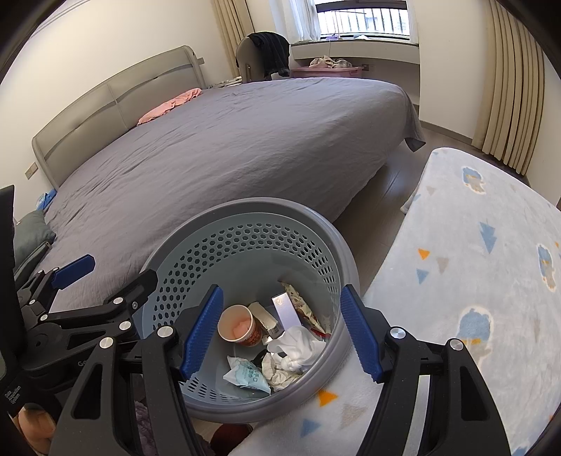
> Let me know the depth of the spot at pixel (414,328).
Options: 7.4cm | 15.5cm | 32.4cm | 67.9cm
15.5cm
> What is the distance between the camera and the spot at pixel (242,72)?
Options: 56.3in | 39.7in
56.3in
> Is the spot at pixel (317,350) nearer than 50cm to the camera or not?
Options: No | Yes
Yes
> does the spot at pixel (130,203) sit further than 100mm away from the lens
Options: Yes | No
Yes
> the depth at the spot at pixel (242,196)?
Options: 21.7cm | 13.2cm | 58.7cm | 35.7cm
35.7cm
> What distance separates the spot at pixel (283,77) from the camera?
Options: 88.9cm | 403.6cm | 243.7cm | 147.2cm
147.2cm
